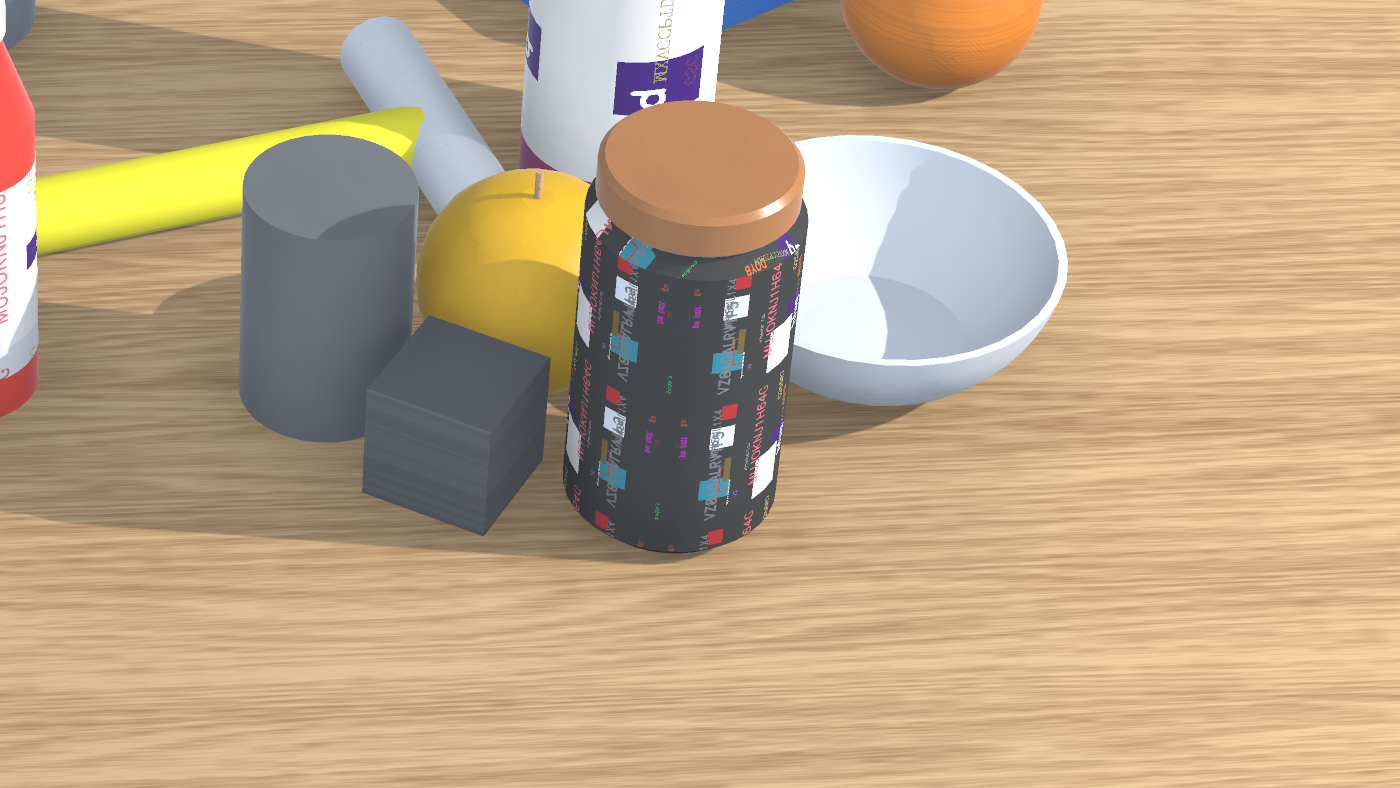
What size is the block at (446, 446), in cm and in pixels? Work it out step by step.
Actual span ~ 5.9 cm
Edge pixels: (423, 514), (486, 335)
Span in pixels = sqrt((486 - 423)**2 + (514 - 335)**2) = 190 px
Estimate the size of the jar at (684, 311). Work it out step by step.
Actual span ~ 14.1 cm
Edge pixels: (656, 551), (709, 101)
Span in pixels = sqrt((709 - 656)**2 + (551 - 101)**2) = 453 px
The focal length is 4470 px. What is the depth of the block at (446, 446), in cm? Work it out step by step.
Depth = focal length * actual span / span in pixels = 4470 * 5.9 / 190 = 138.8 cm
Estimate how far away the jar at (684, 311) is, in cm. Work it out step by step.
Depth = focal length * actual span / span in pixels = 4470 * 14.1 / 453 = 139.1 cm
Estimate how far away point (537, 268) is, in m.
1.397
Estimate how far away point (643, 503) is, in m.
1.370
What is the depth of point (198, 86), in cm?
155.8
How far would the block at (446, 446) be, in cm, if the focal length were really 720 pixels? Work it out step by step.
Depth = focal length * actual span / span in pixels = 720 * 5.9 / 190 = 22.4 cm
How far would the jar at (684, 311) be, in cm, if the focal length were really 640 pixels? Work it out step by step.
Depth = focal length * actual span / span in pixels = 640 * 14.1 / 453 = 19.9 cm
